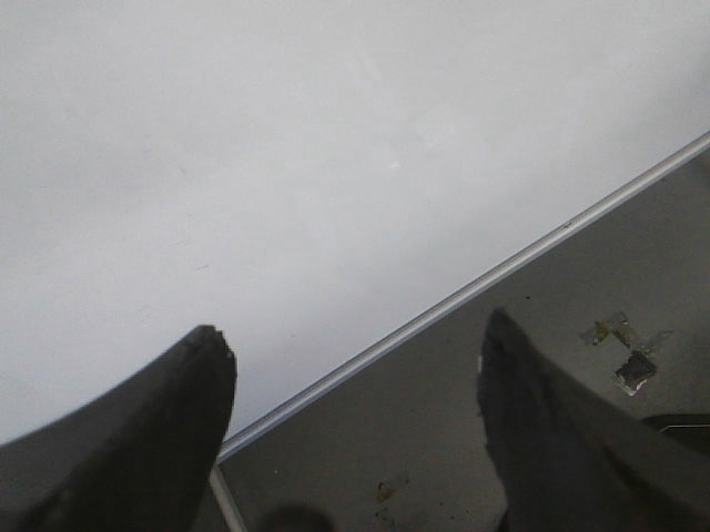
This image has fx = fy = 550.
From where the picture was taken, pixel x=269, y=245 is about 37.1 cm away.
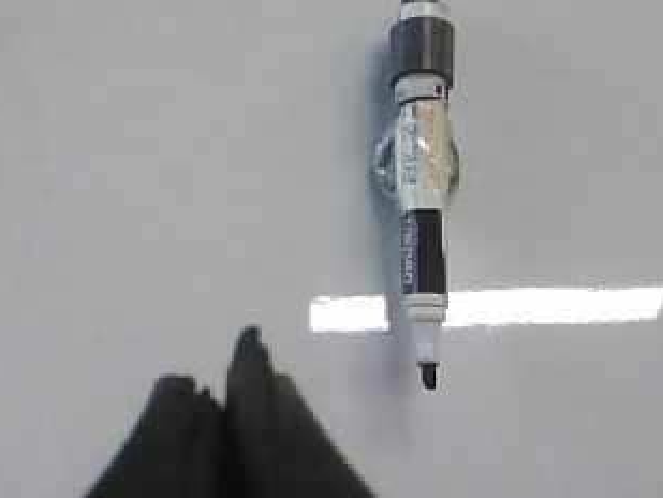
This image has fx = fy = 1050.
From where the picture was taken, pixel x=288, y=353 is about 37.2 cm away.
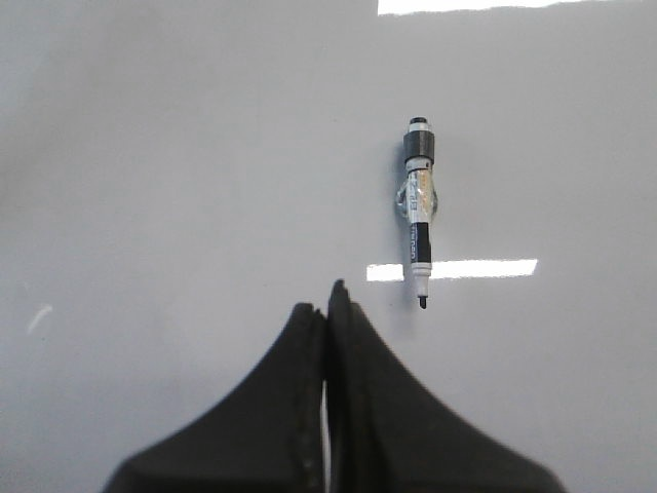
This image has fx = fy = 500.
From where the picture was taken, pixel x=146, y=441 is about 34.9 cm away.
